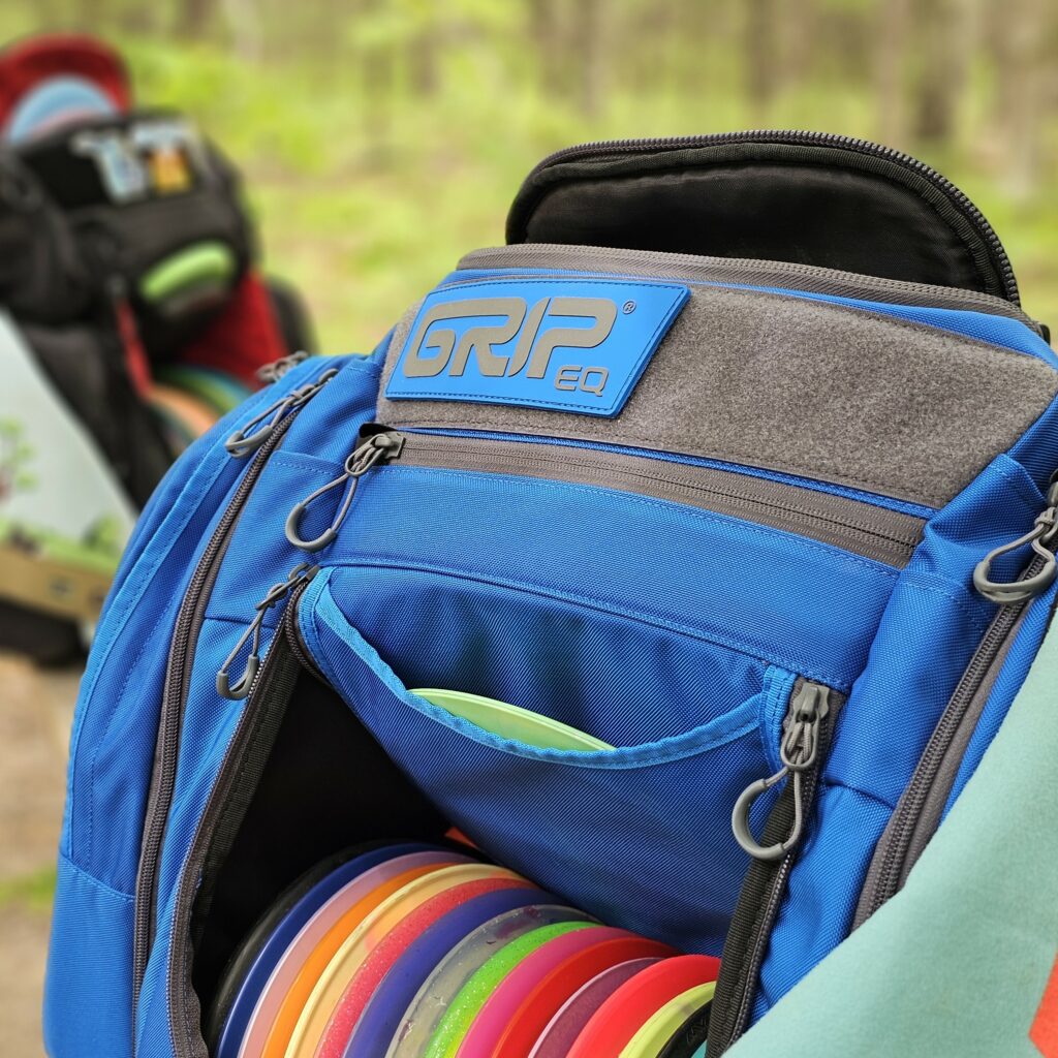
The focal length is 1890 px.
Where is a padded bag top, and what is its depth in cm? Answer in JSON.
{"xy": [765, 208], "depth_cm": 88.6}
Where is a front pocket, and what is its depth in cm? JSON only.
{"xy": [573, 798], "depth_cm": 87.5}
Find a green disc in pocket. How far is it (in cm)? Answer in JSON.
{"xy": [511, 721], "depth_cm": 87.9}
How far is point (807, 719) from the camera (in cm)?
78.1
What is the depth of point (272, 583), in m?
0.96
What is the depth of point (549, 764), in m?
0.86
